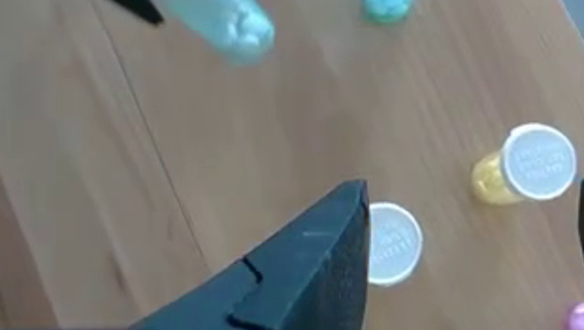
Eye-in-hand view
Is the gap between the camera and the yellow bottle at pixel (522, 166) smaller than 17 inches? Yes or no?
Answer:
yes
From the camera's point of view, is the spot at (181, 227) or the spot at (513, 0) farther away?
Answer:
spot at (181, 227)
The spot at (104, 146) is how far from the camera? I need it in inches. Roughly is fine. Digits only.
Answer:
17
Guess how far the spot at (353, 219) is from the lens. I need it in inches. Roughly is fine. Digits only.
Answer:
3
